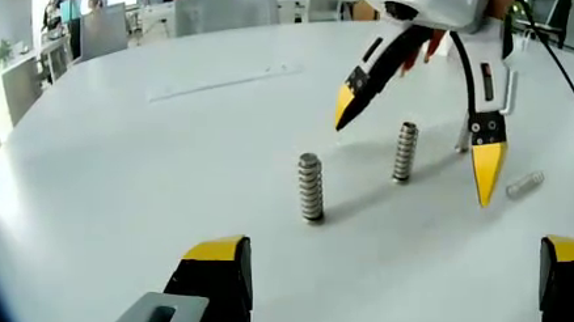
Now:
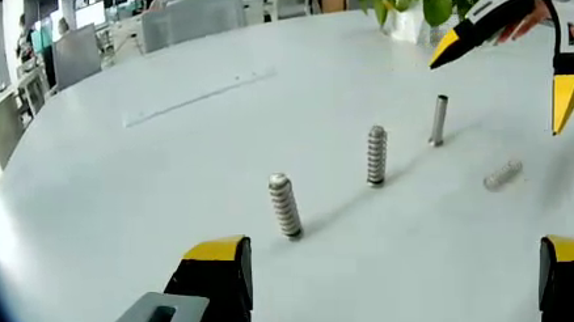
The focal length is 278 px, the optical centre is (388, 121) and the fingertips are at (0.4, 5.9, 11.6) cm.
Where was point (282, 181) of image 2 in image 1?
[312, 161]
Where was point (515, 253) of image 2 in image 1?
[527, 260]
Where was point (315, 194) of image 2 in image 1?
[340, 183]
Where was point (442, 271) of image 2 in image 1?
[459, 270]
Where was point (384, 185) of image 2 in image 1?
[409, 183]
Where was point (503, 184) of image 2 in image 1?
[524, 194]
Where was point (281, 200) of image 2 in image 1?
[308, 181]
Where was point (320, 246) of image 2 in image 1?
[339, 234]
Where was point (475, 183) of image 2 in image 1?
[497, 191]
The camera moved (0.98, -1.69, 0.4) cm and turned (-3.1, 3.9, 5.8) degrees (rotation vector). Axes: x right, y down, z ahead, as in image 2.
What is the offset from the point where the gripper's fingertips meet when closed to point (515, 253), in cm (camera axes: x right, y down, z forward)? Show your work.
Same point in image 1: (527, 260)
Lens distortion: large, but it mostly cancels out here
Without the rotation = (527, 260) rotated by (3.1, -3.9, -5.8) degrees = (513, 225)
Disparity in y = 225 - 253 = -28 px
Pixels from centre = 225 - 121 = 104 px
Depth = (focal length * move down - pixels from centre * move ahead) / disparity = (278 * (-1.69) - 104 * 0.4) / (-28) = (-469.82 - 41.6) / (-28) = -511.42 / (-28) = 18.3 cm
Right of the camera ~ 9.9 cm
Down from the camera ~ 10.3 cm
Offset = (right, down, depth) - fingertips = (9.9, 10.3, 18.3) - (0.4, 5.9, 11.6) = (9.5, 4.4, 6.7) cm
If I closed now, would that point be between the fingertips? no
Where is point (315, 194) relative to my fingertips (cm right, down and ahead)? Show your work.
Same point in image 1: (340, 183)
Lens distortion: too large to triangulate
Depth ~ 23.5 cm
Right of the camera ~ -6.5 cm
Down from the camera ~ 6.5 cm
Offset = (right, down, depth) - fingertips = (-6.5, 6.5, 23.5) - (0.4, 5.9, 11.6) = (-6.9, 0.6, 11.9) cm
If I closed now, would that point be between the fingertips? no
